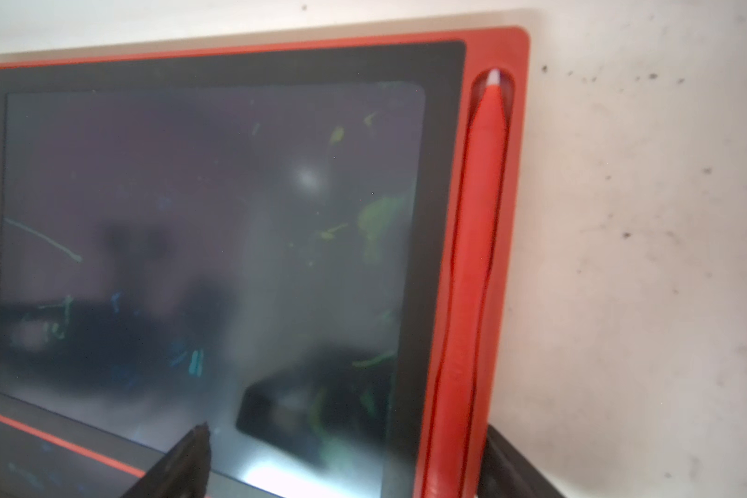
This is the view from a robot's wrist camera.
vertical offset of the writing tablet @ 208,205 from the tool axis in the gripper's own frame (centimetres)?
Up 5.8cm

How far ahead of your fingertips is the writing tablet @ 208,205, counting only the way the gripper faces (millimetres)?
About 40mm

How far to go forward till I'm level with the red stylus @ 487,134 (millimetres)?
About 23mm

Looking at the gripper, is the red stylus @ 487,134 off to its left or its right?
Right

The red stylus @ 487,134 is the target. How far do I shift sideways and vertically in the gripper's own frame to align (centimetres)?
Right 3.7cm, up 8.0cm

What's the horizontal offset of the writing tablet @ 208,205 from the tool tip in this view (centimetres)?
Left 4.5cm

